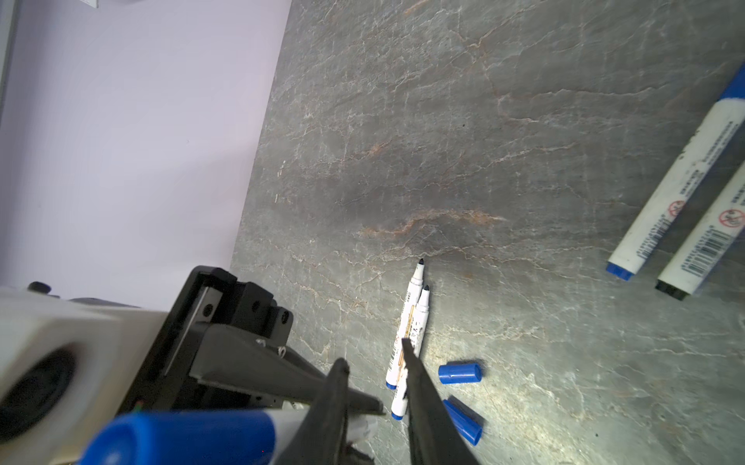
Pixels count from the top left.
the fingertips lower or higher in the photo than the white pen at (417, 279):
Lower
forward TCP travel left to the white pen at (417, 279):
14.5 cm
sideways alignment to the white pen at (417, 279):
4.2 cm right
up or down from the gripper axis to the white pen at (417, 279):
Down
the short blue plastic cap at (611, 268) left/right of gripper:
Right
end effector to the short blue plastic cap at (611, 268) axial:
7.0 cm
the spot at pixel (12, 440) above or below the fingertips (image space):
Below
